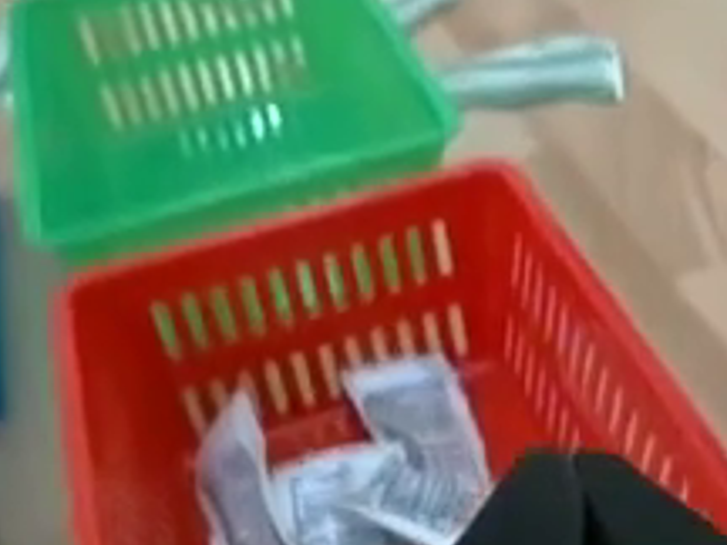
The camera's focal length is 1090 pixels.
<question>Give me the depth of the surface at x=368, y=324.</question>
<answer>0.278 metres</answer>
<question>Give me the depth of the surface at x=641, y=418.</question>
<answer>0.211 metres</answer>
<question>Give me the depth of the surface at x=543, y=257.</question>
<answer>0.248 metres</answer>
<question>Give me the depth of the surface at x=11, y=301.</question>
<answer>0.348 metres</answer>
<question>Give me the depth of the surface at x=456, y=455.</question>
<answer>0.261 metres</answer>
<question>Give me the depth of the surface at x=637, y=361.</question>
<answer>0.211 metres</answer>
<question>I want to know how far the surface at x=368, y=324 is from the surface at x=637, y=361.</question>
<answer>0.085 metres</answer>
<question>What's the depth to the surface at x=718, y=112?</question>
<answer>0.371 metres</answer>
